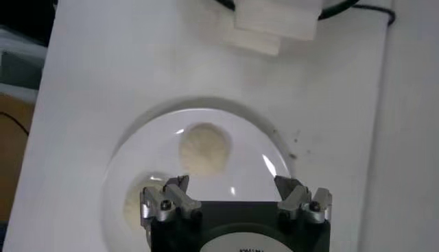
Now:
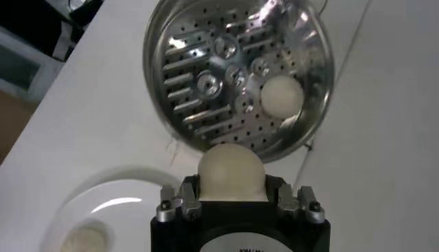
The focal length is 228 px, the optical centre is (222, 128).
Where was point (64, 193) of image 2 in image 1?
[110, 149]
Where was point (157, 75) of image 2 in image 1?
out of view
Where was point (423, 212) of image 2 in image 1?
out of view
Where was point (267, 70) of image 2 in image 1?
out of view
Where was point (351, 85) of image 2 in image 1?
out of view
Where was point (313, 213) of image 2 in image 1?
on the gripper
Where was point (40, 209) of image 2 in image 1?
[90, 173]
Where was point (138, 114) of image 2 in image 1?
[164, 34]
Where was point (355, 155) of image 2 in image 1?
out of view
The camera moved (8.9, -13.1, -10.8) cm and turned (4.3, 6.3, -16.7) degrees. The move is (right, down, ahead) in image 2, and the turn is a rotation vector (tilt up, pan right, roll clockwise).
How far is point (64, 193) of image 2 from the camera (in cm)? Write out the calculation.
Same point in image 1: (110, 149)
Lens distortion: small
Without the rotation = (110, 149) rotated by (-4.3, -6.3, 16.7) degrees = (73, 129)
Shift in y = 129 - 193 = -64 px
Pixels from centre = 129 - 128 = 1 px
Depth = (focal length * move down - pixels from centre * move ahead) / shift = (228 * (-13.1) - 1 * (-10.8)) / (-64) = (-2986.8 - (-10.8)) / (-64) = -2976 / (-64) = 46.5 cm
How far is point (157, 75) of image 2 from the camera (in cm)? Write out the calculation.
Same point in image 1: out of view, so can't triangulate
Depth by eye: about 36.9 cm
